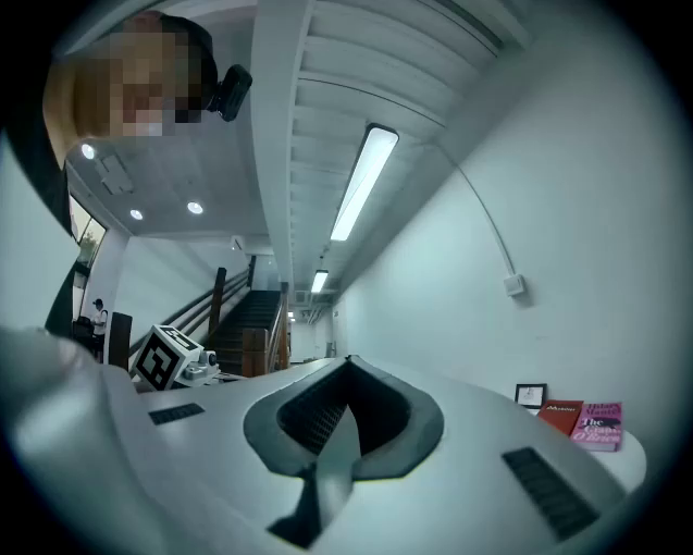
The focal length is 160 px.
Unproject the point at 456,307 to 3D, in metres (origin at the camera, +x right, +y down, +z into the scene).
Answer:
(0.712, 0.195, 0.943)

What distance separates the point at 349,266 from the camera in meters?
3.220

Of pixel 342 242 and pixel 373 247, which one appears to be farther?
pixel 342 242

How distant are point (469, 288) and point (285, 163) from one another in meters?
1.488

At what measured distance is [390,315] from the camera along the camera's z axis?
176.3 centimetres

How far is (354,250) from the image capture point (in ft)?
8.910

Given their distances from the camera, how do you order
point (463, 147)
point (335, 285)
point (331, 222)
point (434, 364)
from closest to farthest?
point (463, 147), point (434, 364), point (331, 222), point (335, 285)

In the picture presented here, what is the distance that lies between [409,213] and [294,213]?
1280 mm

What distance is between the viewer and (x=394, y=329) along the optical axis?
1.655 m

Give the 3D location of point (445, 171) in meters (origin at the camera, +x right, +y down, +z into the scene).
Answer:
(0.726, -0.781, 0.978)

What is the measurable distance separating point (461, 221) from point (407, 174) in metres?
0.821

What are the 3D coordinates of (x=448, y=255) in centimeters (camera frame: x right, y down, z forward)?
(70.1, -15.3, 101.8)

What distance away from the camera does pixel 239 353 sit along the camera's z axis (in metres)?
2.336

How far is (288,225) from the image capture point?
169.1 cm

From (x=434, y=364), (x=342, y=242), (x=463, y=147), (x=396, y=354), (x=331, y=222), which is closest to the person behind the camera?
(x=463, y=147)

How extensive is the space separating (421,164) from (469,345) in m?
1.466

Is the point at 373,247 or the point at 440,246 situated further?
the point at 373,247

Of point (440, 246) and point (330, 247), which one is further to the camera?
point (330, 247)

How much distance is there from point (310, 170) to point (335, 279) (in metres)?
2.675

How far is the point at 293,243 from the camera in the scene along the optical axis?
238.2 cm

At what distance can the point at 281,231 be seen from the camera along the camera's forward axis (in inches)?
68.64

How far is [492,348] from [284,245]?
87.36 inches

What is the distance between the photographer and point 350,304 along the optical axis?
10.194ft
